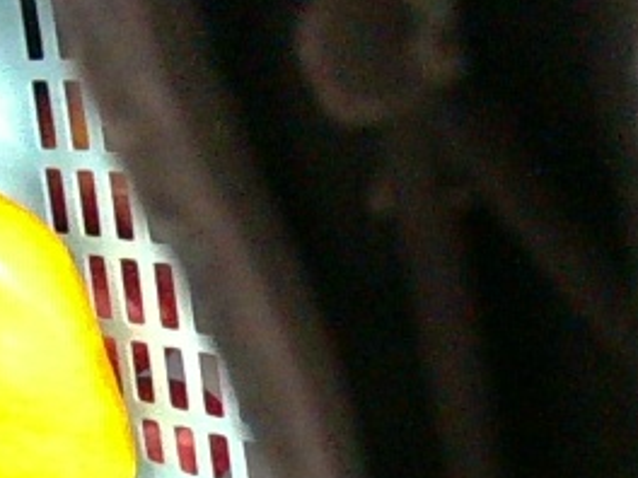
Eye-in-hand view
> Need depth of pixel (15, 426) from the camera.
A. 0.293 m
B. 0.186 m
A
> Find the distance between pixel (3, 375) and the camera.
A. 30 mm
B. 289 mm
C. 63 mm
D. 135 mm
B
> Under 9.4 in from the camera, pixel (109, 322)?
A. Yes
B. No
B
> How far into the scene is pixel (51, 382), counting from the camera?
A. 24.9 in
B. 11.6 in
B
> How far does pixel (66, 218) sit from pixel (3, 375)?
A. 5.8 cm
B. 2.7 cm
A
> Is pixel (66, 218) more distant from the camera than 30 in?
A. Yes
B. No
B
